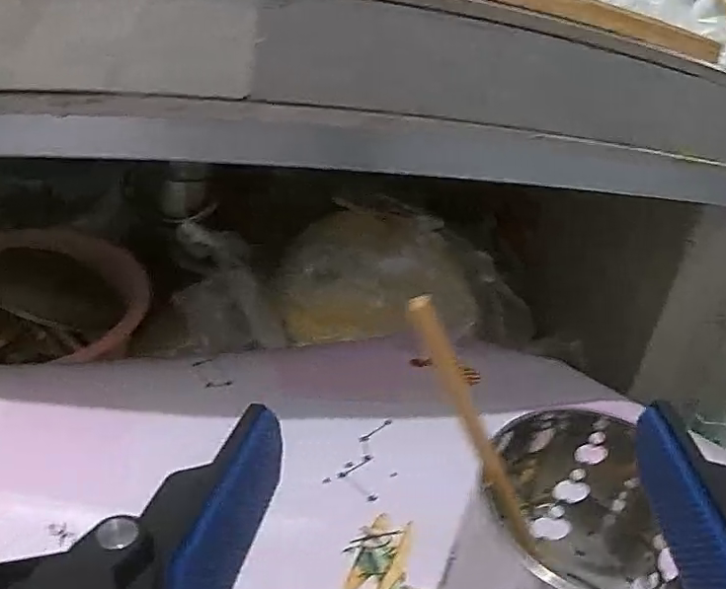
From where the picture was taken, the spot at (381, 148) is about 359 millimetres away.
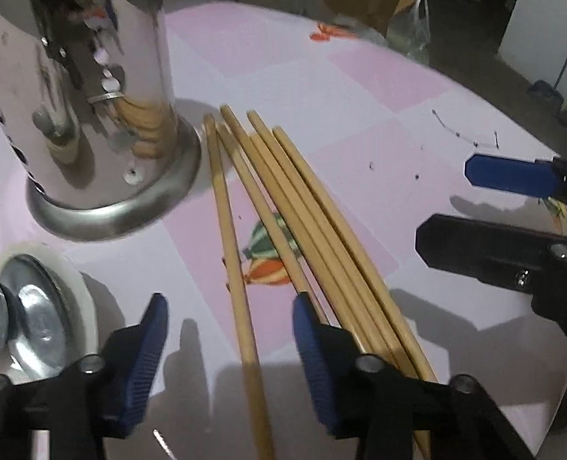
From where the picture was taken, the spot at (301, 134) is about 225 millimetres away.
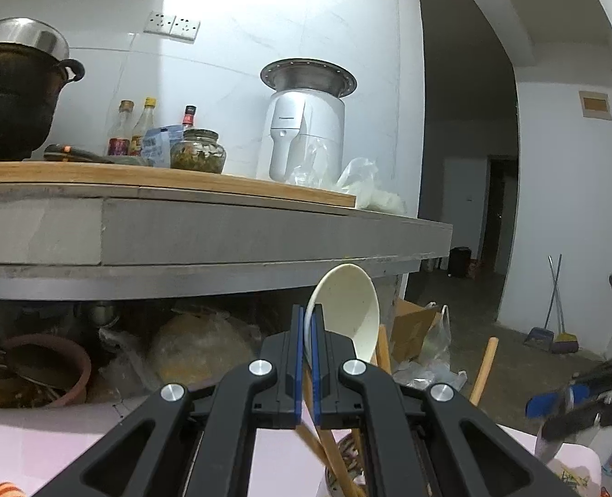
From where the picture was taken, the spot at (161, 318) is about 513 millimetres away.
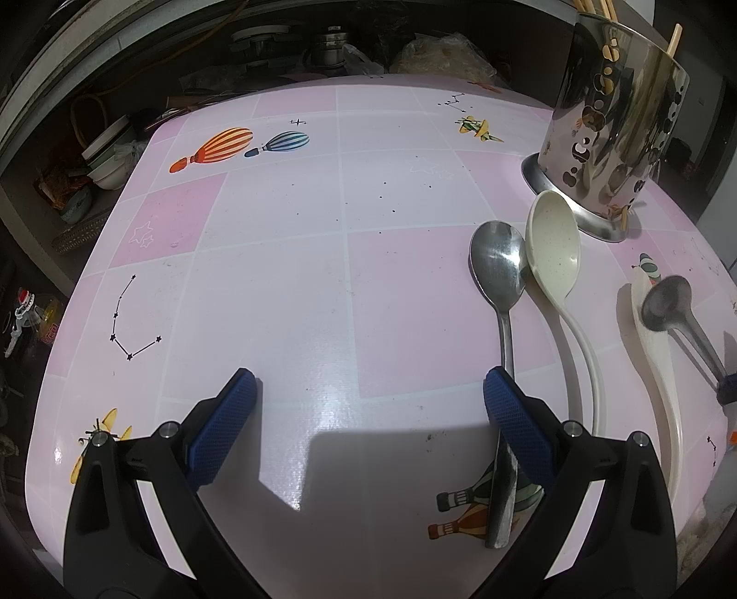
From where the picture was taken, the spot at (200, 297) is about 137 millimetres away.
